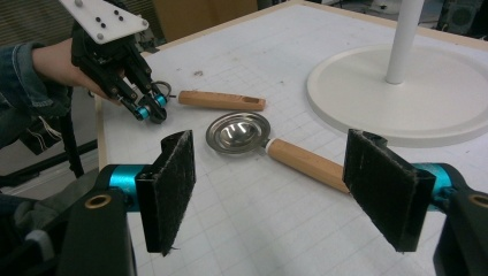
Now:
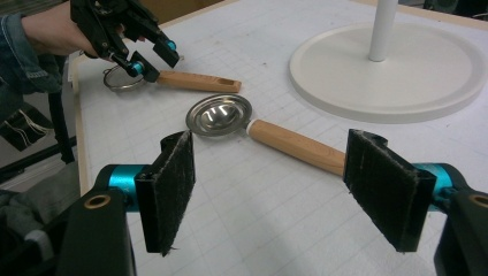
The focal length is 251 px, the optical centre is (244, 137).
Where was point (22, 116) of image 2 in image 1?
[40, 121]
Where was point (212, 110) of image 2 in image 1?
[231, 127]
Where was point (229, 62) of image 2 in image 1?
[247, 79]
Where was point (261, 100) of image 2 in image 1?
[279, 119]
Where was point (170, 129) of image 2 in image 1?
hidden
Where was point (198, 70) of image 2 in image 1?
[216, 86]
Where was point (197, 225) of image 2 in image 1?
[216, 242]
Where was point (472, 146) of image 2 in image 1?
out of view
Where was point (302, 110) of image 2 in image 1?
[319, 131]
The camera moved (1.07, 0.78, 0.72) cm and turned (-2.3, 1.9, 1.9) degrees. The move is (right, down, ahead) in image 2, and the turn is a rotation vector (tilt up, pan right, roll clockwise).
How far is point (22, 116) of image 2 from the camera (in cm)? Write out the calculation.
Same point in image 1: (40, 121)
Lens distortion: small
With the camera's turn undone = (40, 121) rotated by (2.3, -1.9, -1.9) degrees = (25, 117)
Parallax in x = 25 - 22 = 3 px, too small to triangulate
Depth ~ 140.5 cm
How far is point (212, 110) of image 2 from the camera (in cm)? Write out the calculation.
Same point in image 1: (231, 127)
Lens distortion: small
With the camera's turn undone = (231, 127) rotated by (2.3, -1.9, -1.9) degrees = (222, 117)
Parallax in x = 222 - 212 = 10 px
Pixels from centre = 222 - 244 = -22 px
Depth = (focal length * move right - pixels from centre * move ahead) / parallax = (251 * 1.07 - (-22) * 0.72) / 10 = (268.57 - (-15.84)) / 10 = 284.41 / 10 = 28.4 cm
